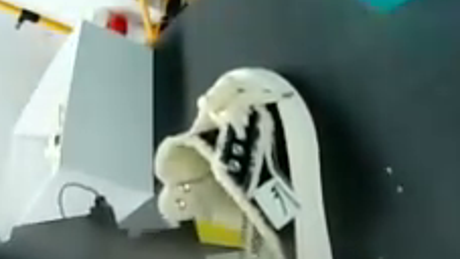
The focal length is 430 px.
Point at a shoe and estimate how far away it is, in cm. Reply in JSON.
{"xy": [240, 175], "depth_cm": 31.0}
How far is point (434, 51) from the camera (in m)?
0.295
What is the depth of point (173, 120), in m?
0.590
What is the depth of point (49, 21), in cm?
144.2
